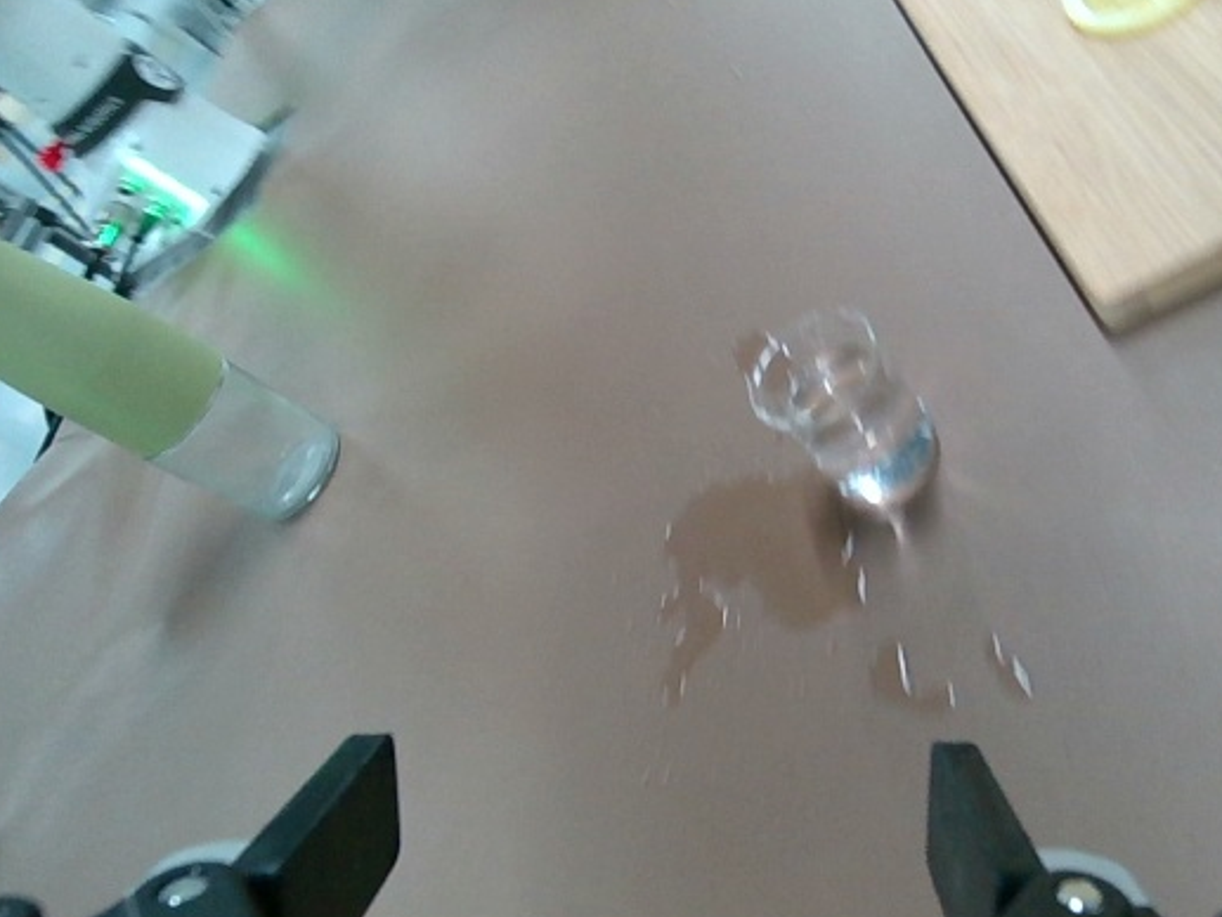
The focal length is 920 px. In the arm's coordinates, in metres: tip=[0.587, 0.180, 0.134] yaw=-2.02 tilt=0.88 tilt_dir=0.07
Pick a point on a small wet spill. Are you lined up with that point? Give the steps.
Small wet spill: at (892, 670)
Spot straight below the gripper: (943, 870)
Offset right in the picture ≈ -0.009 m
Offset up in the picture ≈ 0.061 m
Picture right, in the arm's axes = (cos(yaw), sin(yaw)) = (cos(-2.02), sin(-2.02)) = (-0.434, -0.901)
Picture up, in the arm's axes = (-sin(yaw), cos(yaw)) = (0.901, -0.434)
Move = offset right · picture right + offset up · picture up = -0.009 · (-0.434, -0.901) + 0.061 · (0.901, -0.434) = (0.059, -0.018) m
Target = tip + move = (0.587, 0.180) + (0.059, -0.018) = (0.646, 0.162) m
Length of the move = √(0.059² + (-0.018)²) = 0.062 m
Lined up (within 0.02 m)? 0.062 ≥ 0.02, so no
